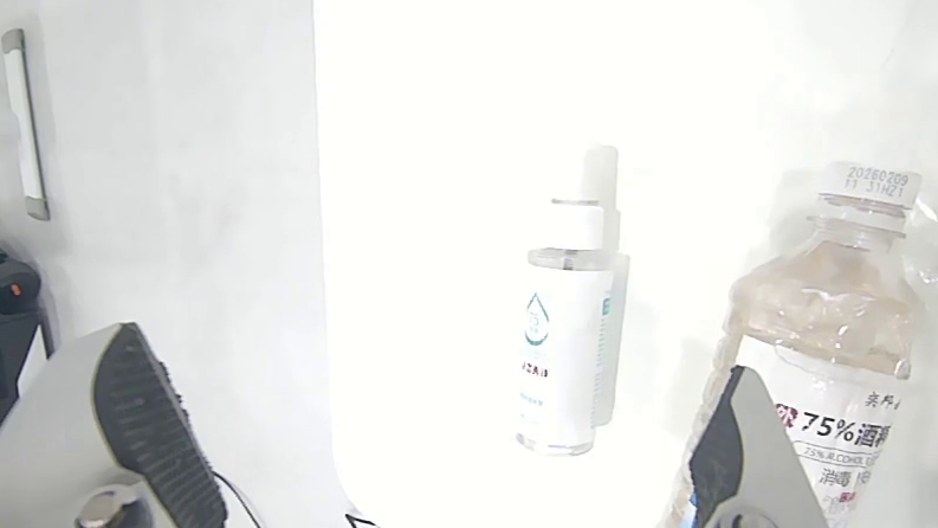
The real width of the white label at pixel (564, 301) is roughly 3.6 cm.
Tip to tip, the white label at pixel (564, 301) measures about 8.0 cm.
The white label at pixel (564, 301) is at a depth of 24.8 cm.
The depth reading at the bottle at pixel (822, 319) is 18.9 cm.
